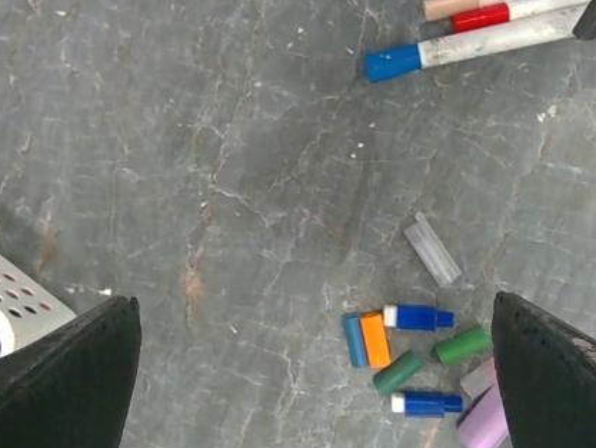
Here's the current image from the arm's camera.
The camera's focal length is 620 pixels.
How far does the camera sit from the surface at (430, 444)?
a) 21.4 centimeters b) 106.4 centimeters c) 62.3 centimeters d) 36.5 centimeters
d) 36.5 centimeters
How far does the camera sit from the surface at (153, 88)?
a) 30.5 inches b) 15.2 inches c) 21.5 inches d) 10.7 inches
b) 15.2 inches
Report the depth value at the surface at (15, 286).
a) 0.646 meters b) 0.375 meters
b) 0.375 meters
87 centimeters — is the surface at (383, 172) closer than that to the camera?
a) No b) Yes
b) Yes
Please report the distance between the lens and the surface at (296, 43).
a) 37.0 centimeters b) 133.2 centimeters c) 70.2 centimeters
a) 37.0 centimeters
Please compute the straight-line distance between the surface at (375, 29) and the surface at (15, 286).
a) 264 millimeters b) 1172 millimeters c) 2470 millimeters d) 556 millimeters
a) 264 millimeters
